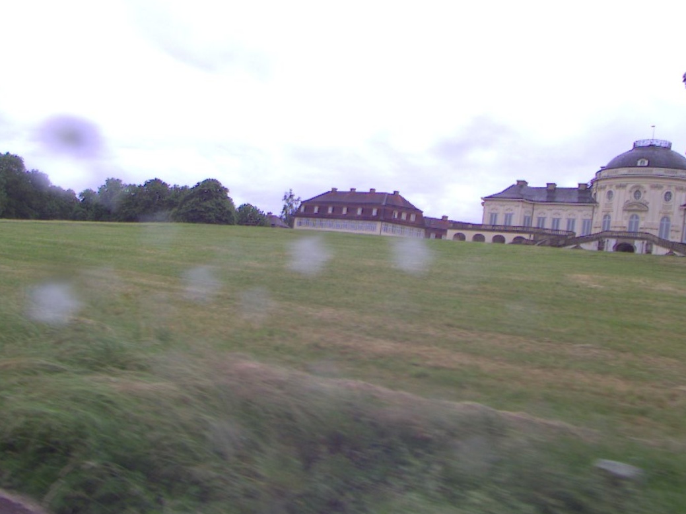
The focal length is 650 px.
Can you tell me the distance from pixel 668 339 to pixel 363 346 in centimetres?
594

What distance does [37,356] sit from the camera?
5.89 meters

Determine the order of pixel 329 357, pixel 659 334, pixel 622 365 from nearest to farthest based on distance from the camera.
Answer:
pixel 329 357 < pixel 622 365 < pixel 659 334

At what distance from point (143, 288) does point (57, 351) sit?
8790 mm

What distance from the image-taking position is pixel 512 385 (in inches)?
284

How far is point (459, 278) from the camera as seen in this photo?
19.2m

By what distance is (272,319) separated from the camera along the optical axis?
35.8 feet

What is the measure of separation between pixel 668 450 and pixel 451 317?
7.24 meters

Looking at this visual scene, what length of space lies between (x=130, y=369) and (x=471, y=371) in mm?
3910

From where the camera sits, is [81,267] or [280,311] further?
[81,267]

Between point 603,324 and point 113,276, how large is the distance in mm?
11563

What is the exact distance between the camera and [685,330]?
12258 millimetres

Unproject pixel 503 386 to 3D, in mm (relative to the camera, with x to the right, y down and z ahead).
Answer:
(1760, 1378, 7062)

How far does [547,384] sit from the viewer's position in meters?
7.28

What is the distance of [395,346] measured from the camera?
30.4ft

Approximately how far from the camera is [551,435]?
505 centimetres

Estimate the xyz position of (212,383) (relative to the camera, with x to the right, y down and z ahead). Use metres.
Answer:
(-1.08, 1.00, 5.33)

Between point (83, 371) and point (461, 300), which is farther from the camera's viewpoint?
point (461, 300)

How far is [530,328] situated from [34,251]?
1743 cm

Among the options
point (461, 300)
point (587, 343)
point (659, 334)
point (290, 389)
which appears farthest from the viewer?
point (461, 300)

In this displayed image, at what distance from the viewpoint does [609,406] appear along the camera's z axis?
21.4 feet

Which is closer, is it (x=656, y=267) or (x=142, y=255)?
(x=142, y=255)

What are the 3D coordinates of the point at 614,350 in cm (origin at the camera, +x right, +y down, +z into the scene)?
(417, 138, 993)
